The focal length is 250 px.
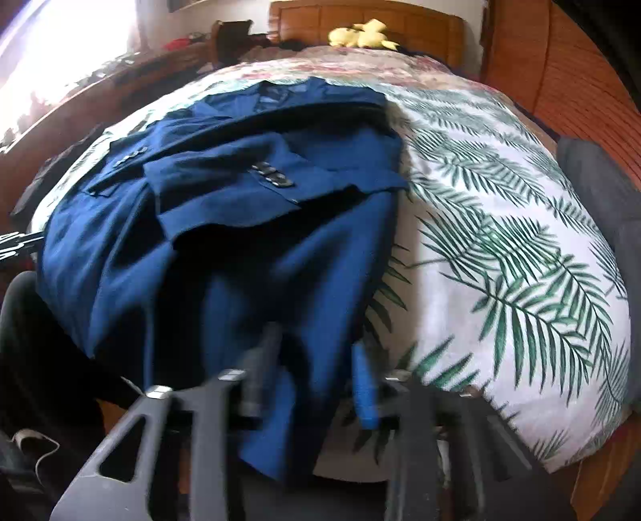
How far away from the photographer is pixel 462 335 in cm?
11.5

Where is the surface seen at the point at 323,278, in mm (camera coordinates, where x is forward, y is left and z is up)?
(132, -6, -7)

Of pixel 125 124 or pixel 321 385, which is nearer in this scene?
pixel 321 385

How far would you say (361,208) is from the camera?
0.523 feet

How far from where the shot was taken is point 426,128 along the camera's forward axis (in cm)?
32.7

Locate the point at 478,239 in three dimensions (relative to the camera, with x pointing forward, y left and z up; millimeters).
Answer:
(169, -136, 22)

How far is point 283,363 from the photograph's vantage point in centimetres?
10.8

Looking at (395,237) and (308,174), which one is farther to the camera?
(308,174)

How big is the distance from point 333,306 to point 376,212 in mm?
73

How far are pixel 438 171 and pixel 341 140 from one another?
4.74 inches

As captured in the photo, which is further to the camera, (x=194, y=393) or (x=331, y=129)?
(x=331, y=129)

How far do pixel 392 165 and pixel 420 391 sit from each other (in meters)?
0.21

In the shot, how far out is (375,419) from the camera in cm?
6.2

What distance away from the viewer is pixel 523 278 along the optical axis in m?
0.14

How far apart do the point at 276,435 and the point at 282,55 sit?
1.74 m

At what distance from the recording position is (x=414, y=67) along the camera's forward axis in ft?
3.07

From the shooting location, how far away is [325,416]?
9.6cm

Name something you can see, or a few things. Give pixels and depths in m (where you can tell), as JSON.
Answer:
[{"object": "leaf-print cover", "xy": [500, 240], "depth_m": 0.165}, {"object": "yellow plush toy", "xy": [362, 34]}]
